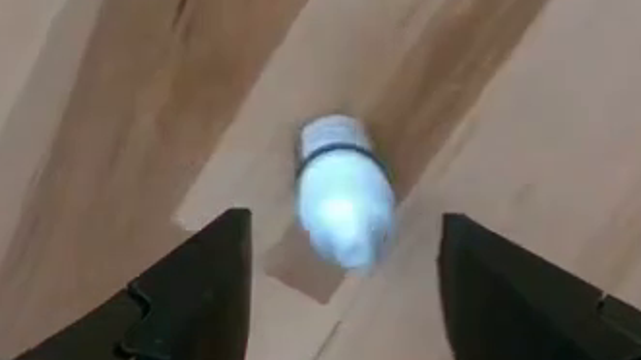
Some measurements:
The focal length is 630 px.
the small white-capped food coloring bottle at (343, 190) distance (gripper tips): 0.4 inches
